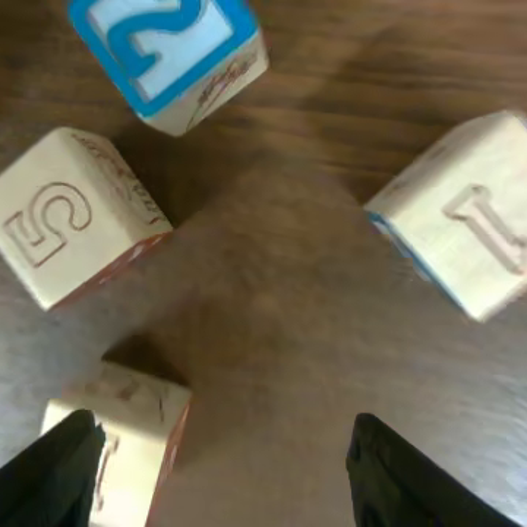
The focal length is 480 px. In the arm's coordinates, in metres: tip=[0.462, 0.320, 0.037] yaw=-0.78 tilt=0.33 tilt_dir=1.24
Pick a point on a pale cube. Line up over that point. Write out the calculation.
Pale cube: at (131, 425)
Where the gripper would land: (243, 365)
Offset right in the image ≈ -0.023 m
Offset up in the image ≈ -0.006 m
Image right, in the arm's axes = (cos(yaw), sin(yaw)) = (cos(-0.78), sin(-0.78)) = (0.711, -0.703)
Image up, in the arm's axes = (-sin(yaw), cos(yaw)) = (0.703, 0.711)
Move = offset right · image right + offset up · image up = -0.023 · (0.711, -0.703) + (-0.006) · (0.703, 0.711) = (-0.021, 0.012) m
New position = tip + move = (0.462, 0.320) + (-0.021, 0.012) = (0.441, 0.332) m
Distance to move = √((-0.021)² + 0.012²) = 0.024 m
Already lined up (within 0.02 m)? 0.024 ≥ 0.02, so no
